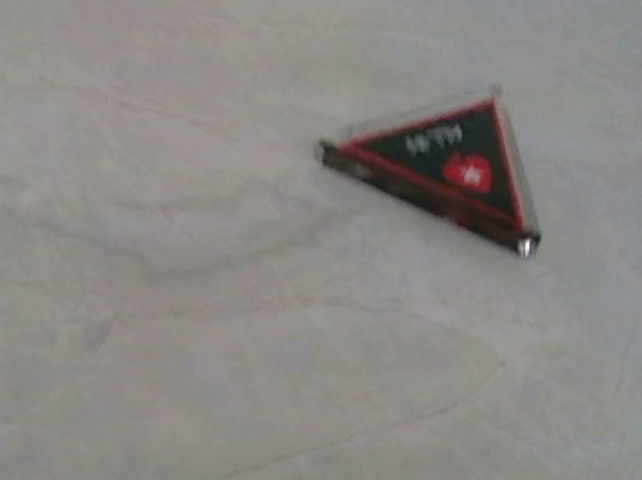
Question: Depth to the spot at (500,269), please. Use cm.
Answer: 22.5cm

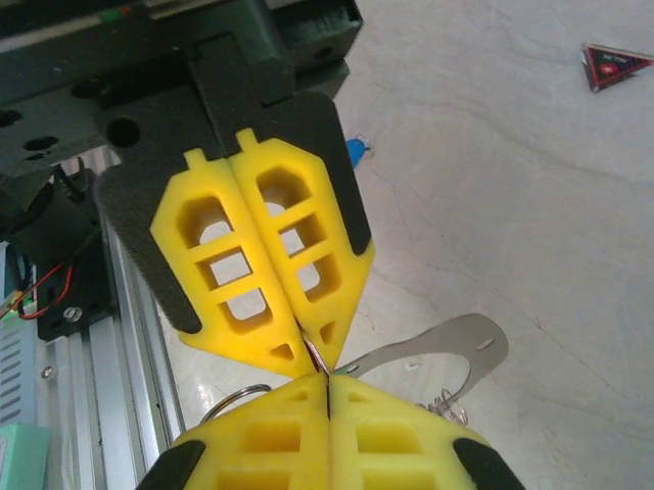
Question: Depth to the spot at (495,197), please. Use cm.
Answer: 33.9cm

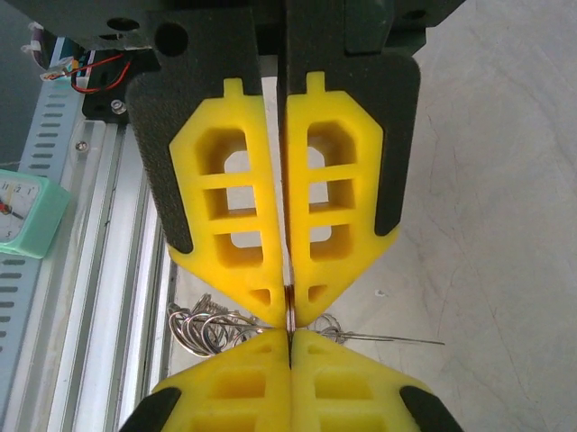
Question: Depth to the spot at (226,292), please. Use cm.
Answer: 8.9cm

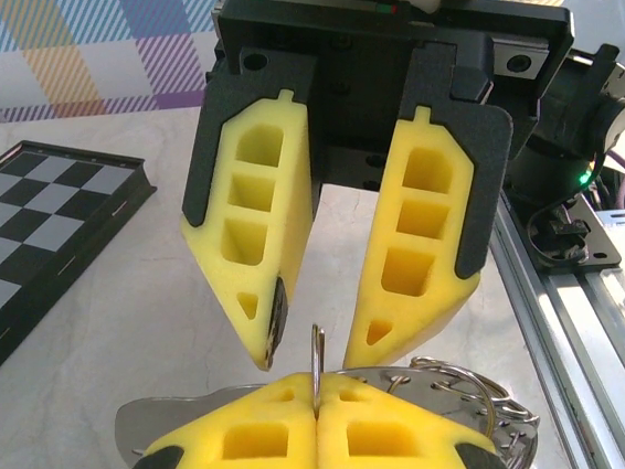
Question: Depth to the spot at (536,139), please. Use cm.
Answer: 36.0cm

